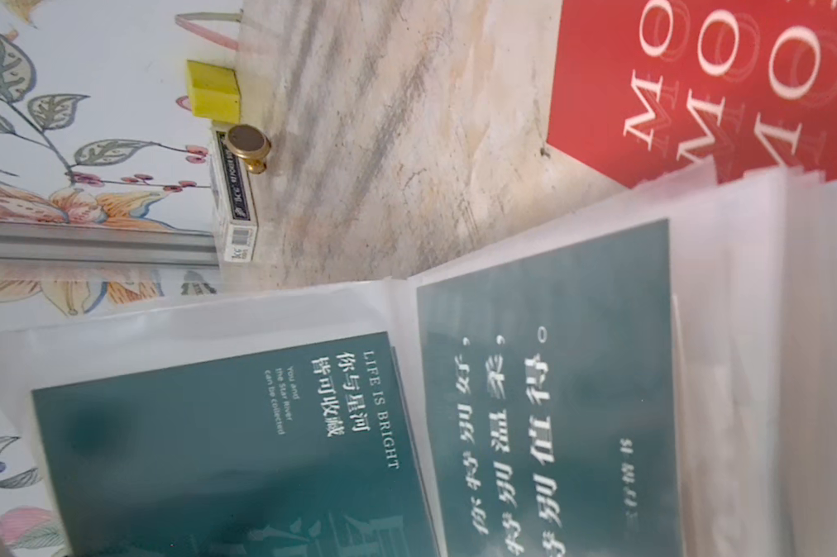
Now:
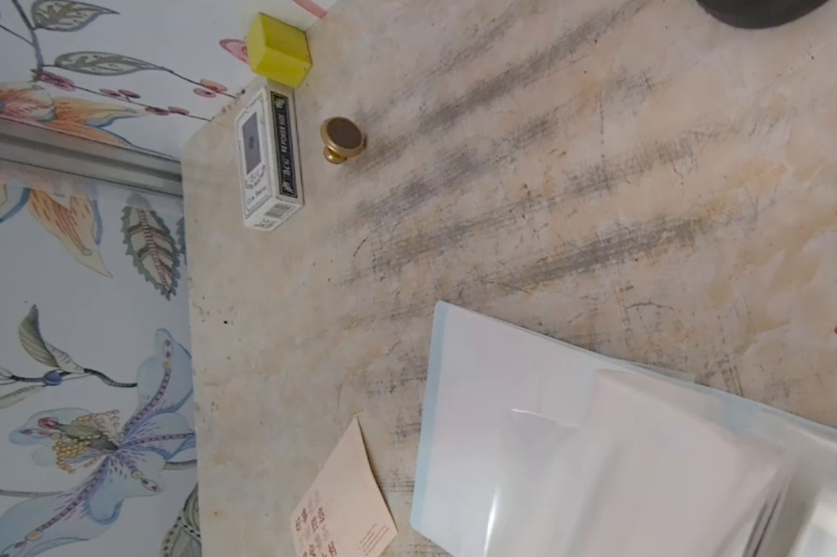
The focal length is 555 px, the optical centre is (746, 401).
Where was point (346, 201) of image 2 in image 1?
[272, 205]
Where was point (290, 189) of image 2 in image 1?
[243, 214]
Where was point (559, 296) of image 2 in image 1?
[371, 208]
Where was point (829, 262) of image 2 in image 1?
[501, 31]
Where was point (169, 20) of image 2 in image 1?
[127, 90]
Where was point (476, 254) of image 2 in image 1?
[330, 202]
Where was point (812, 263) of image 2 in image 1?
[492, 43]
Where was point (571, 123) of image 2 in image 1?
[348, 28]
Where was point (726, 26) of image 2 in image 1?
out of view
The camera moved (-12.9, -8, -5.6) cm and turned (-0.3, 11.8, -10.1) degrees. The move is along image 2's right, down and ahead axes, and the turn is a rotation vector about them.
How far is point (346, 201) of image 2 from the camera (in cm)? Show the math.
Match in image 1: (272, 205)
Lens distortion: small, but non-square pixels can throw off triangulation
Estimated depth ~ 41.2 cm
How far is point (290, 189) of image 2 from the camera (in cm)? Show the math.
Match in image 1: (243, 214)
Lens distortion: small, but non-square pixels can throw off triangulation
Estimated depth ~ 43.8 cm
